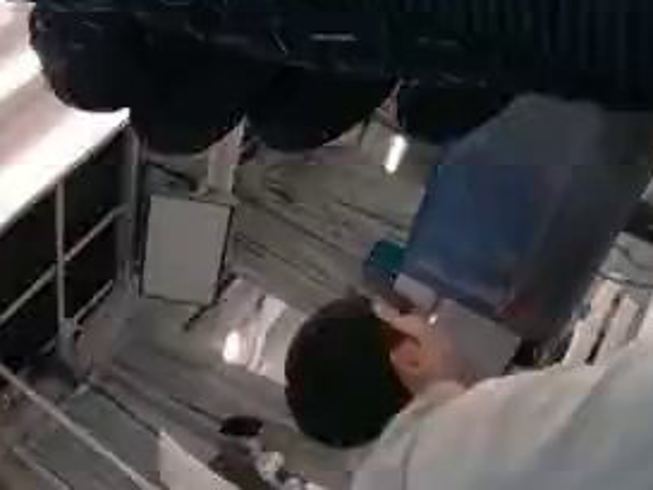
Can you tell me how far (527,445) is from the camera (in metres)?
0.936

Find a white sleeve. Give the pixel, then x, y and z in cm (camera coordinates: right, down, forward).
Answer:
(548, 481), at (20.1, 21.8, 92.6)

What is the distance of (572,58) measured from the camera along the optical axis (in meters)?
0.067

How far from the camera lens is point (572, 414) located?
3.054 ft

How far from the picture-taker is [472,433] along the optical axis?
97.4 centimetres

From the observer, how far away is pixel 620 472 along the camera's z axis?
0.911 meters
